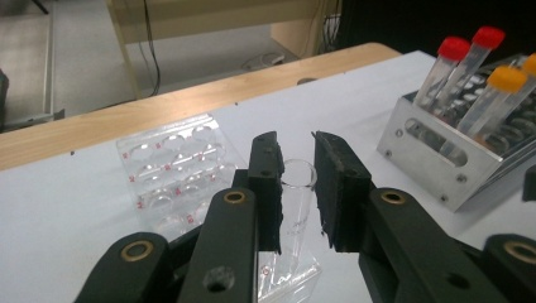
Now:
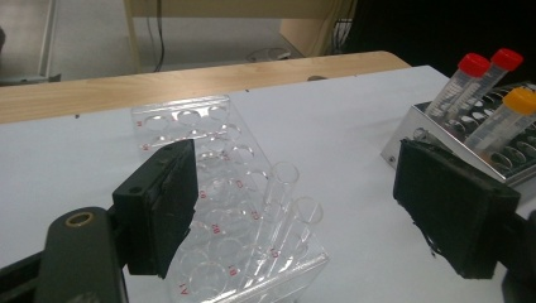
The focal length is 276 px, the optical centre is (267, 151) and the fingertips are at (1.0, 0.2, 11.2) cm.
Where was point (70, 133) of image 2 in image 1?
[64, 171]
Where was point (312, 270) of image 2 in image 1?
[307, 283]
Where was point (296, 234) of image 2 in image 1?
[286, 247]
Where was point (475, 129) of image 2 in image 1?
[466, 112]
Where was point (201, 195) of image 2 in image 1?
[189, 219]
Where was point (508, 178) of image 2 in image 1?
[506, 159]
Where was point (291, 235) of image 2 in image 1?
[282, 249]
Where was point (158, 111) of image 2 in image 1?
[143, 140]
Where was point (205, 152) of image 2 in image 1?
[192, 174]
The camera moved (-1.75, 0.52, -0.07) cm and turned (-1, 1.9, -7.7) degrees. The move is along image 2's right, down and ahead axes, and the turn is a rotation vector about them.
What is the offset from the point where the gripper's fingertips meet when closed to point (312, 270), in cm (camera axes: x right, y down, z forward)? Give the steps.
Same point in image 1: (307, 283)
Lens distortion: small
With the camera's turn undone = (307, 283) rotated by (1, -1.9, 7.7) degrees = (280, 280)
Shift in x = 280 - 312 = -32 px
Pixels from centre = 280 - 267 = 13 px
Depth = (focal length · move right - pixels from centre · move ahead) / shift = (276 · (-1.75) - 13 · (-0.07)) / (-32) = (-483 - (-0.91)) / (-32) = -482.09 / (-32) = 15.1 cm
Right of the camera = (x - centre x) · depth / focal length = (312 - 267) · 15.1 / 276 = 2.5 cm
Down from the camera = (y - centre y) · depth / focal length = (270 - 151) · 15.1 / 276 = 6.5 cm
From the fingertips = (right, down, depth) - fingertips = (2.5, 6.5, 15.1) - (1.0, 0.2, 11.2) = (1.5, 6.3, 3.9) cm
Would closing now pinch that exact spot? no
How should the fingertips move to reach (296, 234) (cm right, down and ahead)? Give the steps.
Same point in image 1: (286, 247)
Lens distortion: small
With the camera's turn undone = (286, 247) rotated by (1, -1.9, 7.7) degrees = (264, 243)
Shift in x = 264 - 296 = -32 px
Pixels from centre = 264 - 267 = -3 px
Depth = (focal length · move right - pixels from centre · move ahead) / shift = (276 · (-1.75) - (-3) · (-0.07)) / (-32) = (-483 - 0.21) / (-32) = -483.21 / (-32) = 15.1 cm
Right of the camera = (x - centre x) · depth / focal length = (296 - 267) · 15.1 / 276 = 1.6 cm
Down from the camera = (y - centre y) · depth / focal length = (234 - 151) · 15.1 / 276 = 4.5 cm
From the fingertips = (right, down, depth) - fingertips = (1.6, 4.5, 15.1) - (1.0, 0.2, 11.2) = (0.6, 4.3, 3.9) cm
Would closing now pinch that exact spot? no
